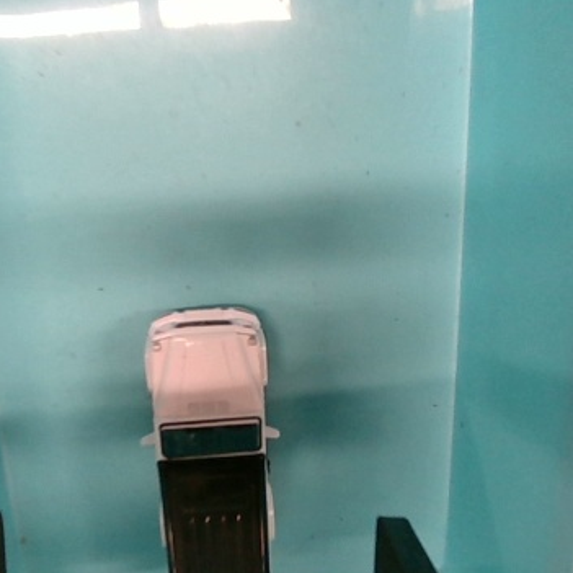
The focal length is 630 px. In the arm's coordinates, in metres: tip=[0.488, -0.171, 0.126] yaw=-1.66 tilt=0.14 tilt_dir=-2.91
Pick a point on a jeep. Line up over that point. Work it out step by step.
Jeep: pixel (204, 382)
Going straight down, the gripper lands at: (197, 392)
Error right in the image ≈ 0.004 m
Error up in the image ≈ 0.003 m
Image right, in the arm's axes = (cos(yaw), sin(yaw)) = (cos(-1.66), sin(-1.66)) = (-0.089, -0.996)
Image up, in the arm's axes = (-sin(yaw), cos(yaw)) = (0.996, -0.089)
Move = error right · image right + error up · image up = 0.004 · (-0.089, -0.996) + 0.003 · (0.996, -0.089) = (0.003, -0.004) m
Goal = tip + move = (0.488, -0.171) + (0.003, -0.004) = (0.491, -0.175) m
Distance to move = √(0.003² + (-0.004)²) = 0.005 m
Lined up before the move (within 0.02 m)? 0.005 < 0.02, so yes
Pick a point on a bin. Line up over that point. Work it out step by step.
Bin: pixel (536, 235)
Going straight down, the gripper lands at: (197, 392)
Error right in the image ≈ 0.123 m
Error up in the image ≈ 0.064 m
Image right, in the arm's axes = (cos(yaw), sin(yaw)) = (cos(-1.66), sin(-1.66)) = (-0.089, -0.996)
Image up, in the arm's axes = (-sin(yaw), cos(yaw)) = (0.996, -0.089)
Move = error right · image right + error up · image up = 0.123 · (-0.089, -0.996) + 0.064 · (0.996, -0.089) = (0.053, -0.128) m
Goal = tip + move = (0.488, -0.171) + (0.053, -0.128) = (0.541, -0.299) m
Distance to move = √(0.053² + (-0.128)²) = 0.139 m
Lined up before the move (within 0.02 m)? 0.139 ≥ 0.02, so no
